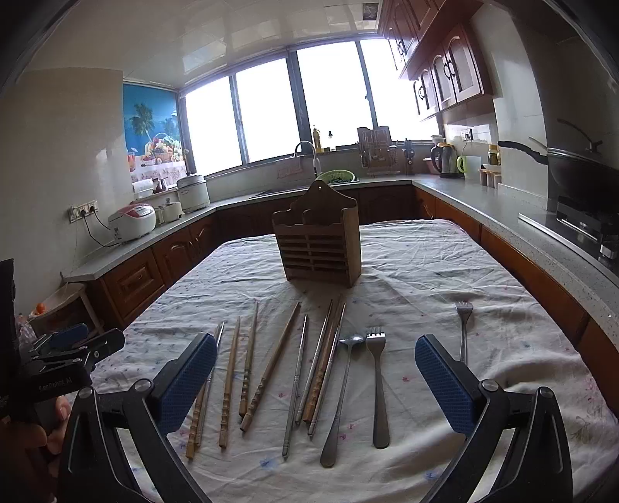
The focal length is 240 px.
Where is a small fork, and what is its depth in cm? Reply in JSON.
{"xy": [464, 329], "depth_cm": 26.3}
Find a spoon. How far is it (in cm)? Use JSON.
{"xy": [341, 399], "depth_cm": 21.8}
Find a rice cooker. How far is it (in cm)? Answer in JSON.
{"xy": [133, 223], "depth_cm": 111.2}
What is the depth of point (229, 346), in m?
0.320
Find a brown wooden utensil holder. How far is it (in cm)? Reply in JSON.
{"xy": [317, 240], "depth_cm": 41.7}
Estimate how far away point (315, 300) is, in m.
0.403
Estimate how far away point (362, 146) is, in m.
1.705
